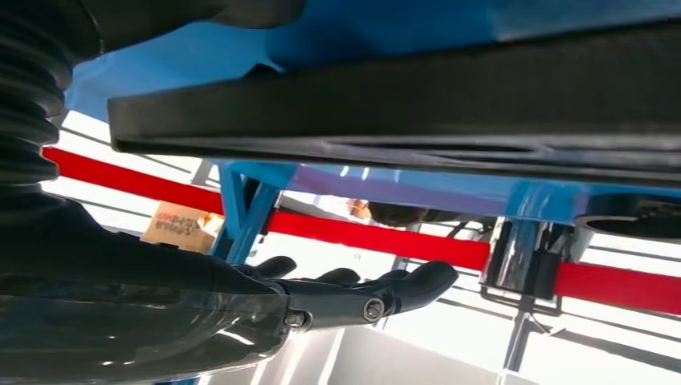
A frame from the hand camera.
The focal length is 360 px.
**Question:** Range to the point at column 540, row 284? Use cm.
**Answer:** 49.7 cm.

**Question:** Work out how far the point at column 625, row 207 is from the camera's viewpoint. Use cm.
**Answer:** 26.3 cm.

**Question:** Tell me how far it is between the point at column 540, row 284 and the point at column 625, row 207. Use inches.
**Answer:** 10.6 in.

